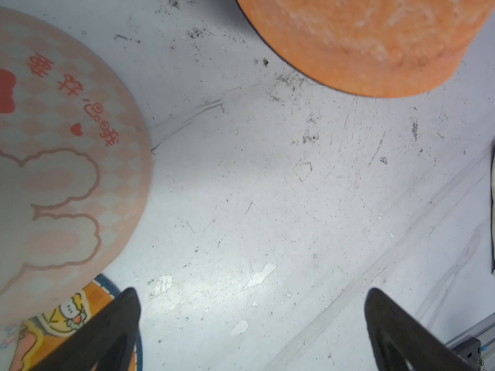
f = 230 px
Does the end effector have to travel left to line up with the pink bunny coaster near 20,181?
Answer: Yep.
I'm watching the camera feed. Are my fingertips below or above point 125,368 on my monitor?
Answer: Above.
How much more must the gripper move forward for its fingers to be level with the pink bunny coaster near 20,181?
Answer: 0.06 m.
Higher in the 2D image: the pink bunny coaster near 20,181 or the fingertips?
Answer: The pink bunny coaster near 20,181.
